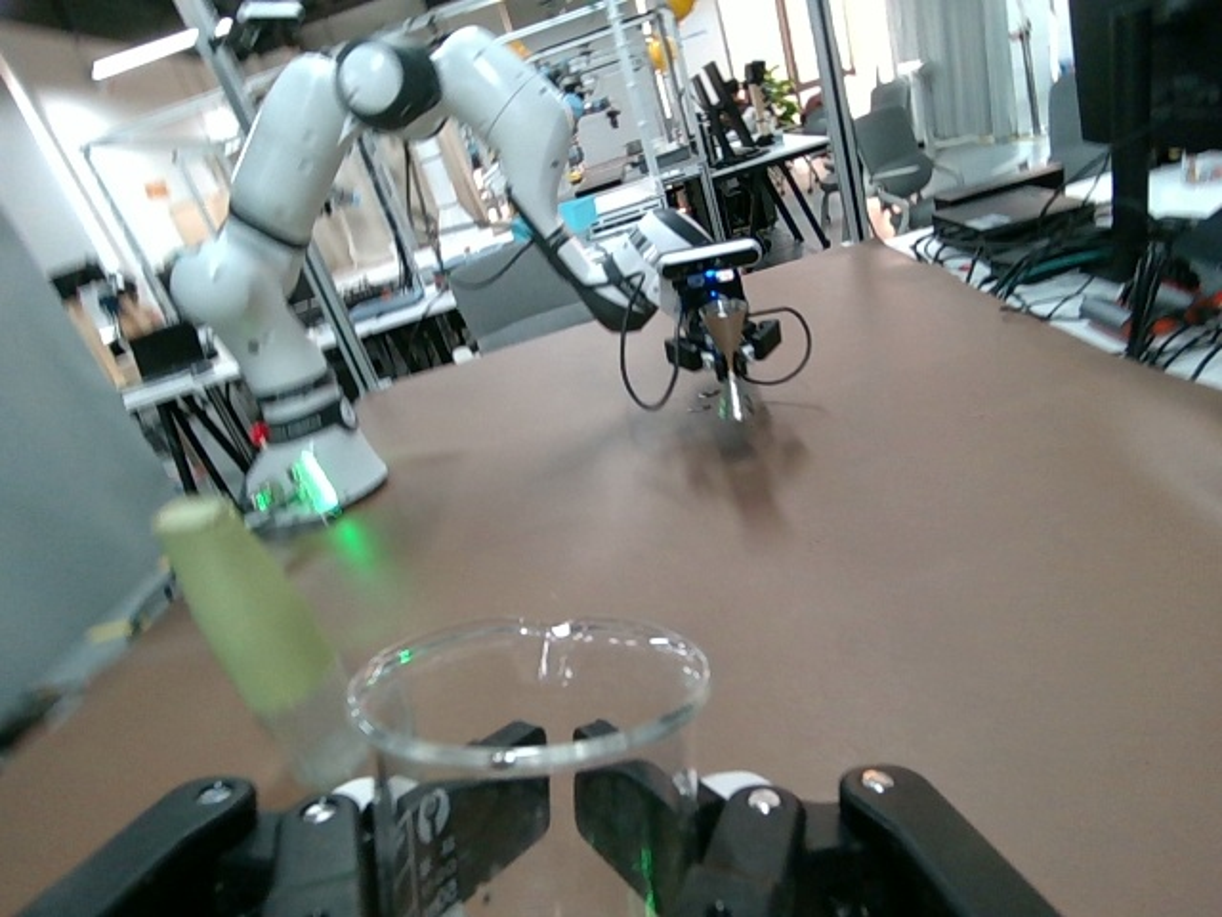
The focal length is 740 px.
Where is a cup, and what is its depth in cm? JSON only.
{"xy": [537, 782], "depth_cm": 9.8}
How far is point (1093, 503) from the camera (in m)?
0.595
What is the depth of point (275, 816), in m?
0.110
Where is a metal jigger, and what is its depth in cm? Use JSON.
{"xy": [722, 314], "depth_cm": 85.0}
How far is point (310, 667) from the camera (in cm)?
53.4
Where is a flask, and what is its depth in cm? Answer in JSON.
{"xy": [256, 621], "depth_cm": 50.5}
